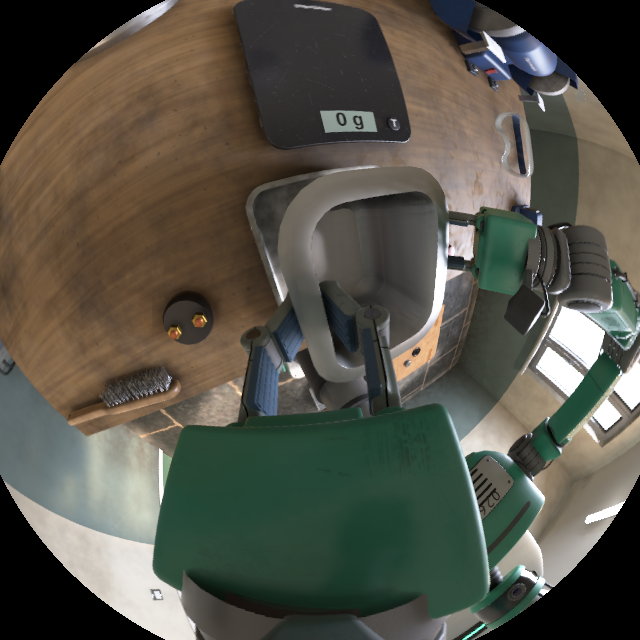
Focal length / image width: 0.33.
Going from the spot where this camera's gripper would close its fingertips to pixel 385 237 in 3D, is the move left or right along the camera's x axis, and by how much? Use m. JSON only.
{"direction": "right", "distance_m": 0.058}

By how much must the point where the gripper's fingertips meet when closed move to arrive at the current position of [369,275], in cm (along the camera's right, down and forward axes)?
(5.2, -3.7, 8.3)

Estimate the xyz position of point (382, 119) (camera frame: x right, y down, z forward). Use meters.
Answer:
(0.066, -0.210, 0.147)

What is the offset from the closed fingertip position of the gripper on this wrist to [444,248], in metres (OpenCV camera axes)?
(0.091, -0.043, 0.002)

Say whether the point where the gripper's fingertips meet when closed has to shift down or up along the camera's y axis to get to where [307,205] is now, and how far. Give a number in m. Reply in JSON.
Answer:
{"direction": "up", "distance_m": 0.041}

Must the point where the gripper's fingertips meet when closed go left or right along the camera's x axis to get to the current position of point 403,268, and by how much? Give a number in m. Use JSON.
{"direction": "right", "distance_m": 0.073}

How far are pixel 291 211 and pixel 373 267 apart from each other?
0.14 metres

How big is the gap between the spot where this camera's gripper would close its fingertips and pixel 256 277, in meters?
0.11

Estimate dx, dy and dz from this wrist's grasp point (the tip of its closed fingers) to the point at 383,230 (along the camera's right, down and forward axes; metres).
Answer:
(0.056, -0.068, 0.039)

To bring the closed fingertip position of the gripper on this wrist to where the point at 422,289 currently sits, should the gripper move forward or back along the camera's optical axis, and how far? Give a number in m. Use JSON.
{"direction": "forward", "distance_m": 0.031}

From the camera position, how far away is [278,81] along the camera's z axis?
0.10 m

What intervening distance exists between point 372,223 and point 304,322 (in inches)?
4.73

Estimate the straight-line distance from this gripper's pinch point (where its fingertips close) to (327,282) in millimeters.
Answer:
16

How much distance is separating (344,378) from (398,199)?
0.442 feet

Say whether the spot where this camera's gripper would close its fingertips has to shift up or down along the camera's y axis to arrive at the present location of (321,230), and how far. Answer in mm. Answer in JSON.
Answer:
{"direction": "up", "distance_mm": 67}

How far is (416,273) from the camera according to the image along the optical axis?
15.6cm

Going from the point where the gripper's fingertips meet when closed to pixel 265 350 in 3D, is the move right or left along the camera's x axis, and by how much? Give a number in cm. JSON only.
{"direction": "left", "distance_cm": 2.2}

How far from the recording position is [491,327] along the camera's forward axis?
1952 millimetres

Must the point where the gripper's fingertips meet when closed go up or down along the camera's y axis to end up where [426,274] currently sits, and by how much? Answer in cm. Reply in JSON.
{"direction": "up", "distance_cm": 2.7}

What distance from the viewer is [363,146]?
0.17 meters
